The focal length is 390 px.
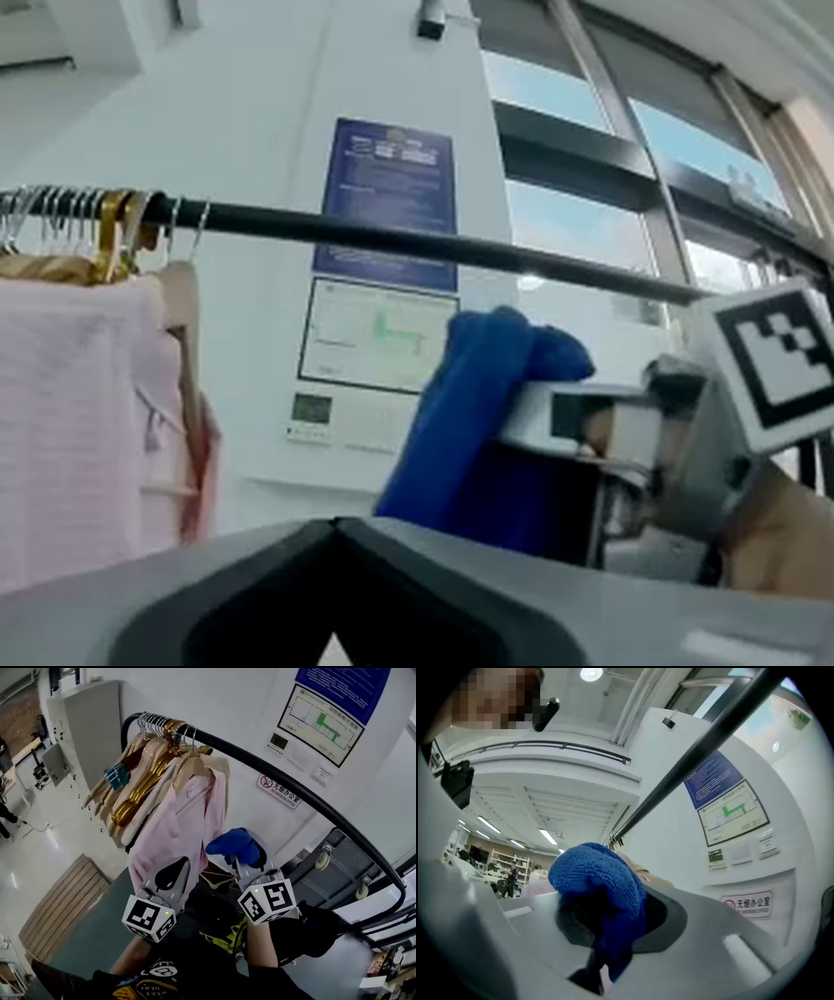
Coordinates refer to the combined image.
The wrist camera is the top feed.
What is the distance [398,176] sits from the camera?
34.73 inches

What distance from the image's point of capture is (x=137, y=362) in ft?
0.481

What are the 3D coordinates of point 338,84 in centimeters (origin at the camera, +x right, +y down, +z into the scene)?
(-19.0, -68.2, 95.7)

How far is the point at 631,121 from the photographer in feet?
5.790

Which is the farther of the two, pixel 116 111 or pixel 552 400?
pixel 116 111

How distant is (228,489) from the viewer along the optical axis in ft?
1.920

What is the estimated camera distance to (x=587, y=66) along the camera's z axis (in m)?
2.051

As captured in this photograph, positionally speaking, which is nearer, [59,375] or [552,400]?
[59,375]

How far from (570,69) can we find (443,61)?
155.4 cm

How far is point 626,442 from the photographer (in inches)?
6.32

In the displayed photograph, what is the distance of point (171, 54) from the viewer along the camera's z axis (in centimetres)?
88.0

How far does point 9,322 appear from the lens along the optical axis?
0.207 ft

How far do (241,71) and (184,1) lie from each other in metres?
0.390

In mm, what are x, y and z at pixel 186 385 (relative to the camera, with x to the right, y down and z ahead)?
(-173, 41, 264)

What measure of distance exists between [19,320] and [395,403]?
25.48 inches

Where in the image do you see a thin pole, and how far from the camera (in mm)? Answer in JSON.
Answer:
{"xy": [361, 236], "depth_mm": 306}

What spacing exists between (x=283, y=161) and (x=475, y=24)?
101.1 cm

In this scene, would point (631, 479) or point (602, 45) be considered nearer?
point (631, 479)
